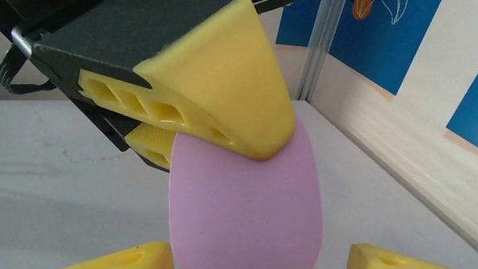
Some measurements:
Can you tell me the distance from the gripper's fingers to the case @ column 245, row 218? Roughly 0.02 m
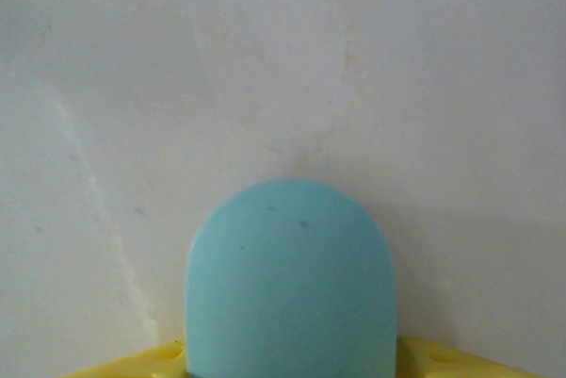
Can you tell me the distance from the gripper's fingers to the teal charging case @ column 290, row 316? Roughly 0.03 m
